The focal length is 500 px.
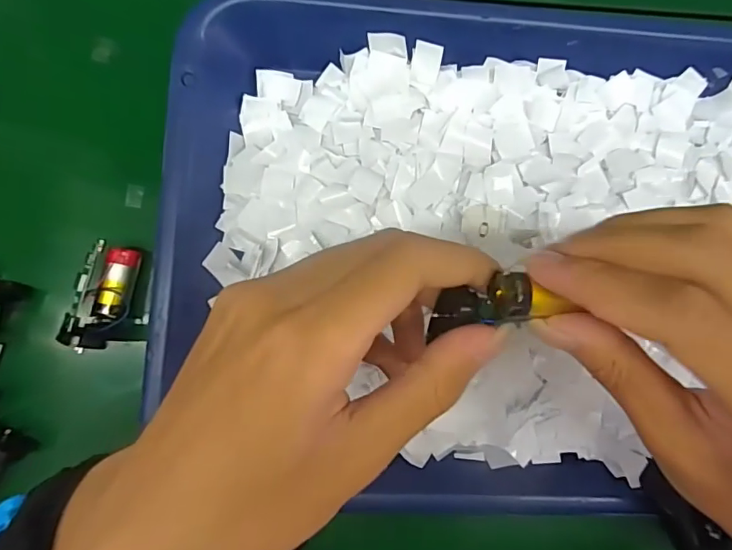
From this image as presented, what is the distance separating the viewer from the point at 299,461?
14.4 centimetres

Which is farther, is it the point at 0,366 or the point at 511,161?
the point at 0,366

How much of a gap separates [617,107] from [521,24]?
0.072 m

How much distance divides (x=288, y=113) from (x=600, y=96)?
171 mm

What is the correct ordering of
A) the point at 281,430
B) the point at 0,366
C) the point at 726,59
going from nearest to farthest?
the point at 281,430, the point at 726,59, the point at 0,366

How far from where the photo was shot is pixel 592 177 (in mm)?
252

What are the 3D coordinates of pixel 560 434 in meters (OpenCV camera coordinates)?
(0.100, 0.081, 0.245)

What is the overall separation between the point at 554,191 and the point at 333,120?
0.407 feet

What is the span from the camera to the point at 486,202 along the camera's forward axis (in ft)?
0.843

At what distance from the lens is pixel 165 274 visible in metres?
0.253

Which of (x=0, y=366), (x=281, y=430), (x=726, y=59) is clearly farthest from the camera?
(x=0, y=366)

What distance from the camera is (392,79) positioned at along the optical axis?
0.865 ft

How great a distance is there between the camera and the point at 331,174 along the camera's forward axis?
26.2 cm

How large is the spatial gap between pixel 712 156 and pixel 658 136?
1.33 inches

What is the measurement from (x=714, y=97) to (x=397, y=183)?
0.191 m

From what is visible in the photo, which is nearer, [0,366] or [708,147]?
[708,147]

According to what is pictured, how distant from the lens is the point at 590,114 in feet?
0.838

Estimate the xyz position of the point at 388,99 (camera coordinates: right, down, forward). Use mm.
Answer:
(13, -94, 262)

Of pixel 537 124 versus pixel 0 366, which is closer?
pixel 537 124

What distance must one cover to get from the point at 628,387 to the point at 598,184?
140 mm

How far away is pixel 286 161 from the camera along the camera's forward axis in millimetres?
265

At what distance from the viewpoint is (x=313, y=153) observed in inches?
10.46

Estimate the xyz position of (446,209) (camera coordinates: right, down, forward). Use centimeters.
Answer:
(4.3, -3.5, 25.8)
